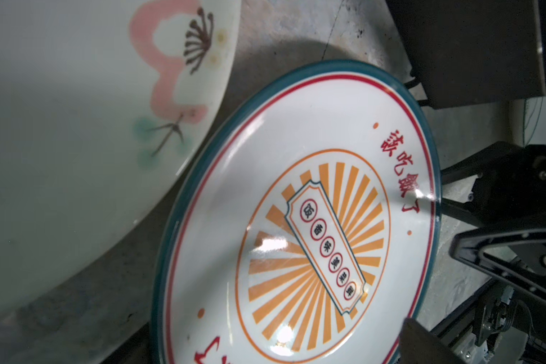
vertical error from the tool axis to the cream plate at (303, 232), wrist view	up 0.7 centimeters
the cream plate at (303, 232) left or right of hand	right
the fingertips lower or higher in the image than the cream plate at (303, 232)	lower
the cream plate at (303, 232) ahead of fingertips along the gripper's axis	5.0 centimeters
